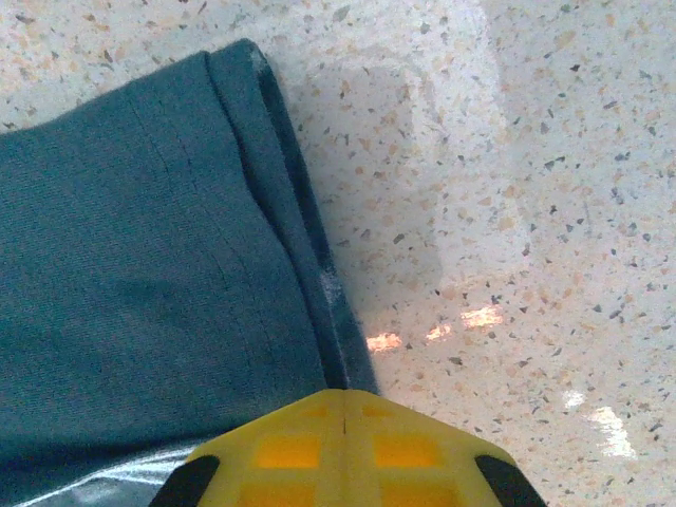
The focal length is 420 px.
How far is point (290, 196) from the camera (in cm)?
11.2
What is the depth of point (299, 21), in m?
0.101
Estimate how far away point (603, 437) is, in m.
0.135
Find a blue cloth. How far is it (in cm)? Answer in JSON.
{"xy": [174, 308], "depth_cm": 12.0}
